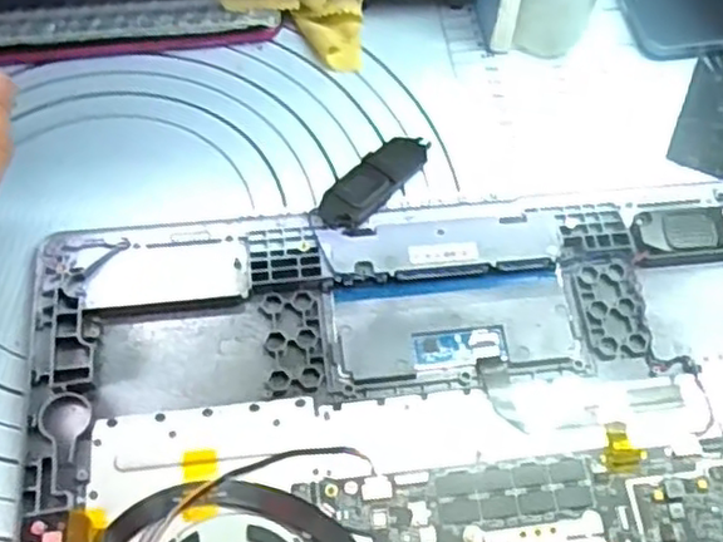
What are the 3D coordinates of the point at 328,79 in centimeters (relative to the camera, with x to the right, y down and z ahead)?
(-1.5, -9.1, 40.1)

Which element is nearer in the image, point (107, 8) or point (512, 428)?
point (512, 428)

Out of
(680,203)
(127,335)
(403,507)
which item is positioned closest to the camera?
(403,507)

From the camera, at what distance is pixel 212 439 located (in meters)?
0.309

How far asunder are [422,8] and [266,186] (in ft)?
0.435

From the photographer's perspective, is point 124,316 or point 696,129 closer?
point 124,316

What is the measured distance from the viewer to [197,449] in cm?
30.6

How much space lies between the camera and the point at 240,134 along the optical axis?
38.2cm

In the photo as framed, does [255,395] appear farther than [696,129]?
No

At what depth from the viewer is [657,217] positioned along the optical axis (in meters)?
0.355

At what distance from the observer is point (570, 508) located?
0.294 metres

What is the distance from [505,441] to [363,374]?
0.198ft

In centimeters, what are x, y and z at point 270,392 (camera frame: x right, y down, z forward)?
(-3.5, 4.7, 32.0)

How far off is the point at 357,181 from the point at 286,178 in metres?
0.032

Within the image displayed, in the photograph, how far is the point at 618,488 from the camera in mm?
298

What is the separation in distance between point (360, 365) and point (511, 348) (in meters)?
0.061

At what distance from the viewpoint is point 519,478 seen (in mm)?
300

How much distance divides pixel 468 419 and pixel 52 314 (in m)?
0.167

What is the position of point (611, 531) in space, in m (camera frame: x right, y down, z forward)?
(0.090, 0.094, 0.291)

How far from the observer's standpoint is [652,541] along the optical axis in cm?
28.9

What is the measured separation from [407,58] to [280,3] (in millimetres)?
65

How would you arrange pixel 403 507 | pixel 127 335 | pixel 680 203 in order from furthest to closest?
pixel 680 203, pixel 127 335, pixel 403 507

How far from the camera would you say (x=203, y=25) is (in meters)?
0.392
